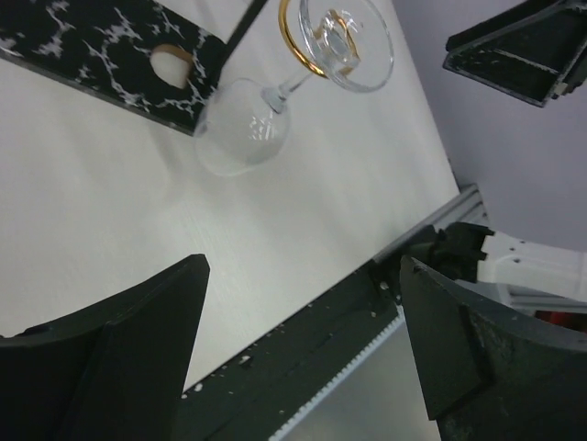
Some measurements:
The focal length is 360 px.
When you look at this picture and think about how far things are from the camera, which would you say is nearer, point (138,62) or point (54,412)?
Point (54,412)
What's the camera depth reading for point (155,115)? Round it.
41 cm
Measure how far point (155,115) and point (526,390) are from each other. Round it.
43 cm
